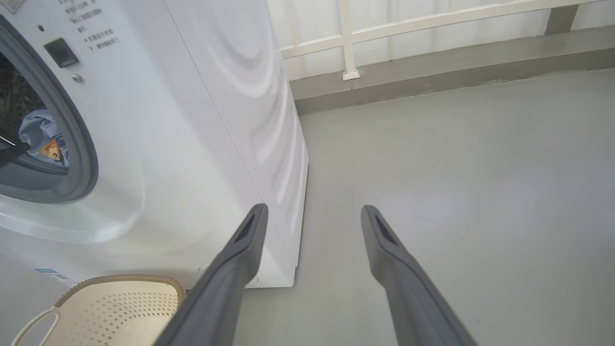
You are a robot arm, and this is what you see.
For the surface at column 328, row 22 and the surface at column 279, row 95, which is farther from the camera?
Between the surface at column 279, row 95 and the surface at column 328, row 22, the one that lies farther from the camera is the surface at column 328, row 22.
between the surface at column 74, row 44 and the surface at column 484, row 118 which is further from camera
Between the surface at column 74, row 44 and the surface at column 484, row 118, the greater distance from the camera belongs to the surface at column 484, row 118.
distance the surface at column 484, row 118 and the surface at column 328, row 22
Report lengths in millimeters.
Measured point to point, the surface at column 484, row 118 and the surface at column 328, row 22 are 617 millimetres apart.
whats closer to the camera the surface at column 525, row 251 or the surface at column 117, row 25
Of the surface at column 525, row 251 and the surface at column 117, row 25, the one in front from the camera's view is the surface at column 117, row 25.
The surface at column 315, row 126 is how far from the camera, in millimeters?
The surface at column 315, row 126 lies at roughly 856 millimetres from the camera.
